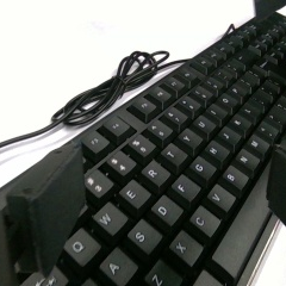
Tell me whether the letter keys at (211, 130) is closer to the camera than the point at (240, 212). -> No
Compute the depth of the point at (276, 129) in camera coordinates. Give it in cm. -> 19.4 cm
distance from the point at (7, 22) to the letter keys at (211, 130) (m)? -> 0.245 m
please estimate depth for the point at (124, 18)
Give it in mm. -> 314 mm
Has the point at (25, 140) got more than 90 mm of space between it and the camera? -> Yes
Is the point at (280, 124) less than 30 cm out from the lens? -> Yes
